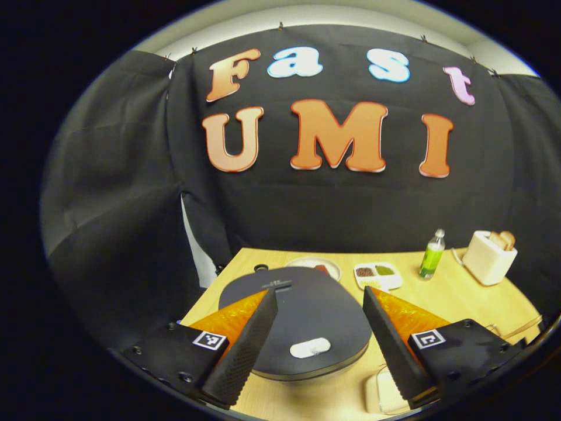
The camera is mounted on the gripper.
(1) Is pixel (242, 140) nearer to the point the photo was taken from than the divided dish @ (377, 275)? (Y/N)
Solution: N
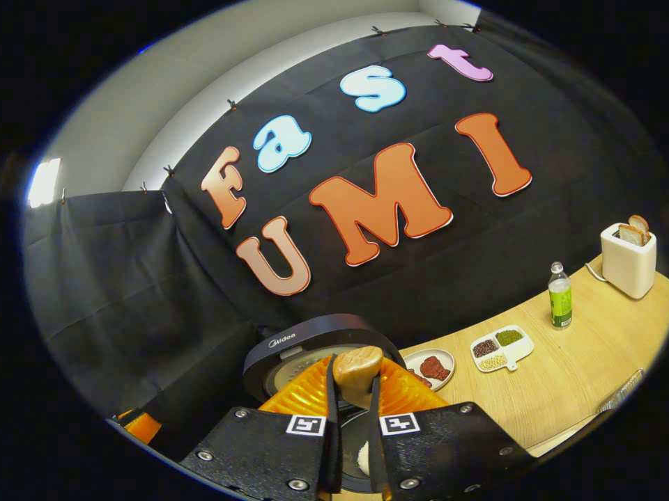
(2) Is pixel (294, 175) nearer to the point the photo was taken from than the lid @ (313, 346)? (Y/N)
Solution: N
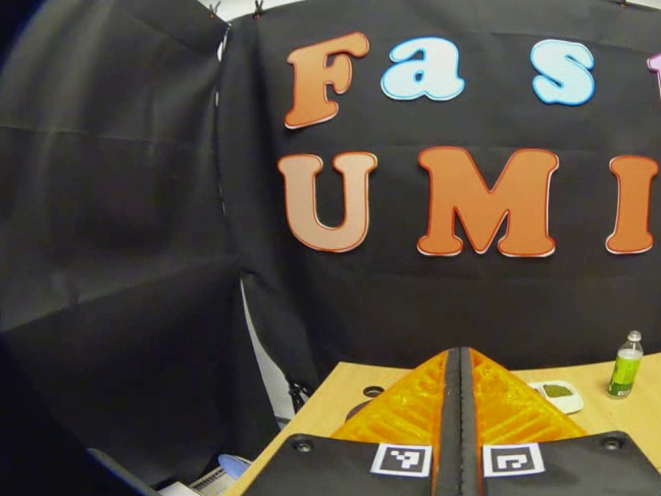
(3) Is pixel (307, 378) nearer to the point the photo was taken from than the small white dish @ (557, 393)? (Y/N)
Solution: N
